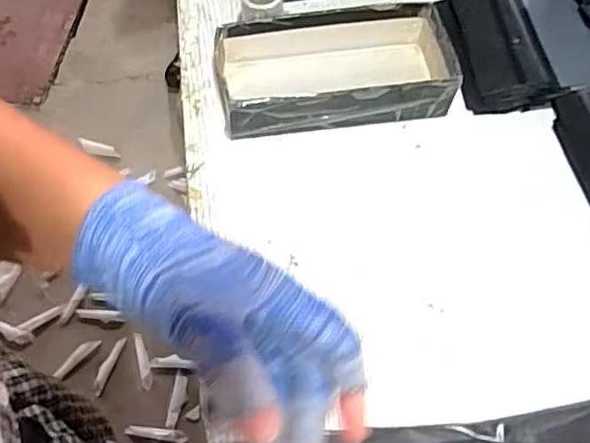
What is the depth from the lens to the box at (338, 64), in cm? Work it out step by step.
Opposite edges: (216, 83), (455, 58)
Real size across the line of sight ≈ 23.6 cm
Size in pixels = √((455 − 216)² + (83 − 58)²) = 240 px
Focal length ≈ 600 px
Distance = focal length × real size / size in pixels = 600 × 23.6 / 240 = 59.0 cm
